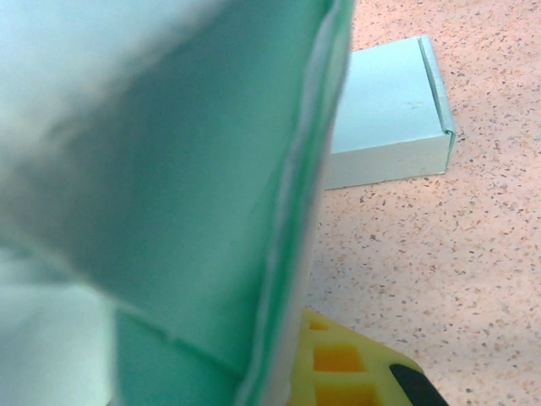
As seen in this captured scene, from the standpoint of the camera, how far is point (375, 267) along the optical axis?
0.715ft

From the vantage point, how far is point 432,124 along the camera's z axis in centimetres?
20.9

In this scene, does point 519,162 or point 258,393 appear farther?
point 519,162

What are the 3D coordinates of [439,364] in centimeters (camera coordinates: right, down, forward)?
(9.2, 8.7, 18.0)

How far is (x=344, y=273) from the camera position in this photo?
8.77 inches

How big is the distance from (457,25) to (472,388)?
11.93 inches

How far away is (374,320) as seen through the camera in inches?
7.95

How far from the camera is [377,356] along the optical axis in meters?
0.07

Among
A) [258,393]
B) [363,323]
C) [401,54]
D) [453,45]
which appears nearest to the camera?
[258,393]

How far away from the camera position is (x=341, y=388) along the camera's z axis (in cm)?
5.8

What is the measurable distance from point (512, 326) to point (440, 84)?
15.6 cm

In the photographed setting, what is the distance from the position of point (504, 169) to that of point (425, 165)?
0.05 m

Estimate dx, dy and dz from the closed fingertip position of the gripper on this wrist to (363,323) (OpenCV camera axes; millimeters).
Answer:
(55, 38, 110)

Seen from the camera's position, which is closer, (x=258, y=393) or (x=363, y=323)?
(x=258, y=393)

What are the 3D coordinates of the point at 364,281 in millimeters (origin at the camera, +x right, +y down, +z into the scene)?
(61, 49, 216)

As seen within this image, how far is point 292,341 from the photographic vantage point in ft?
0.24

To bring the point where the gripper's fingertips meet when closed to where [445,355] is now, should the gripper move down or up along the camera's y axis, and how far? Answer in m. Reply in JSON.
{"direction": "down", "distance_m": 0.048}

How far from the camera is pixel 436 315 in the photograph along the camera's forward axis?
19.2 cm

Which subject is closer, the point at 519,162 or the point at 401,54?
the point at 519,162

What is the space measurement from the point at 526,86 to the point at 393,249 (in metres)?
0.17

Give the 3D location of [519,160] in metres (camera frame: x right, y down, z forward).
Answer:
(0.168, -0.031, 0.222)

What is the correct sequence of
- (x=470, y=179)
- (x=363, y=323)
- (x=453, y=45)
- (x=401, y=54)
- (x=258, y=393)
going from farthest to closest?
1. (x=453, y=45)
2. (x=401, y=54)
3. (x=470, y=179)
4. (x=363, y=323)
5. (x=258, y=393)

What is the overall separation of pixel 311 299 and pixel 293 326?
147 millimetres

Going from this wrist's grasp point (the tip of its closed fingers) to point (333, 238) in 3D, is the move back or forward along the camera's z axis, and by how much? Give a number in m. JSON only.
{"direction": "forward", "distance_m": 0.145}

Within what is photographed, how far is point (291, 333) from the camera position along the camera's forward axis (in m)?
0.07

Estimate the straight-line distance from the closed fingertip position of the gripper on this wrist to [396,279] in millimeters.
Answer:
141
